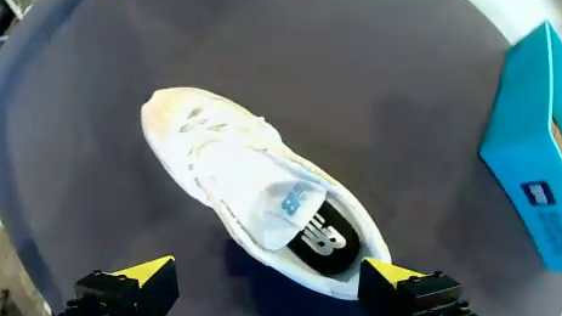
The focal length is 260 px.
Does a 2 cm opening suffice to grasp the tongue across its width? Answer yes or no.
no

